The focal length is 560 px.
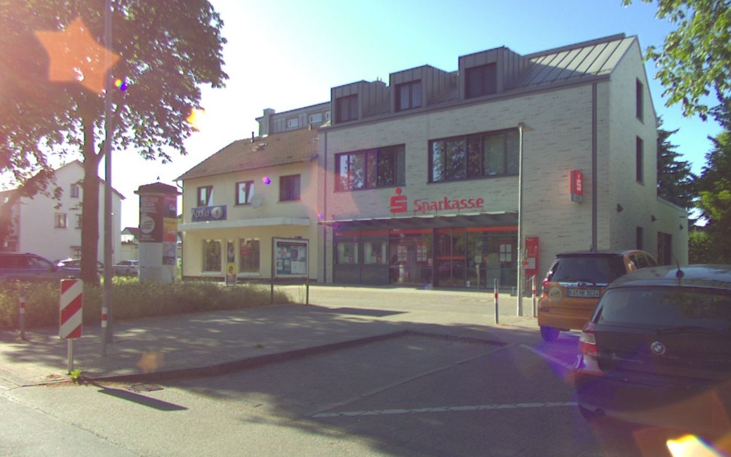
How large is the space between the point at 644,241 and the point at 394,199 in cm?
1078

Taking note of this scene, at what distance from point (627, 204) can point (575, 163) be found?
3052 millimetres

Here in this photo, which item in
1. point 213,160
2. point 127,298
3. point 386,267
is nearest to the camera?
point 127,298

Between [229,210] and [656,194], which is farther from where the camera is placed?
[229,210]

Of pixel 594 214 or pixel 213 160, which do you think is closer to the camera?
pixel 594 214

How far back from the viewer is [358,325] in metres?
12.4

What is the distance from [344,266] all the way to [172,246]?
28.3 ft

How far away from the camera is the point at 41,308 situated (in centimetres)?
1258

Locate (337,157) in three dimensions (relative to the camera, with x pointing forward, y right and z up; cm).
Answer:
(2730, -133, 335)

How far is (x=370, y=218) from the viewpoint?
2562 cm

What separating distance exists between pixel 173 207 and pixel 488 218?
11890 millimetres

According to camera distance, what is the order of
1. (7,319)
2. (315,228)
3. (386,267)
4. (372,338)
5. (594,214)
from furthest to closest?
(315,228) → (386,267) → (594,214) → (7,319) → (372,338)

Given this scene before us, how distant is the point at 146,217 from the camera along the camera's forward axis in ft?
66.5

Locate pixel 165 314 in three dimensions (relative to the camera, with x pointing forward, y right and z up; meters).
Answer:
(14.58, -5.20, -2.17)

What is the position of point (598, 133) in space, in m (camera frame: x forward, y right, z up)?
(19.61, 8.17, 3.23)

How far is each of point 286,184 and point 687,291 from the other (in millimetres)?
26396

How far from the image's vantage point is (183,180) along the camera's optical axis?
3414 cm

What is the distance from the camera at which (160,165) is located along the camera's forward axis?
17542mm

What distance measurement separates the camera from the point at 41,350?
964 cm

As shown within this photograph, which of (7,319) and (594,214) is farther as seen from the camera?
(594,214)

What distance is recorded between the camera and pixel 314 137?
31986 millimetres

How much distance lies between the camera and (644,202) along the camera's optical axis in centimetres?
2363

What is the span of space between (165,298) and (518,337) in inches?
367
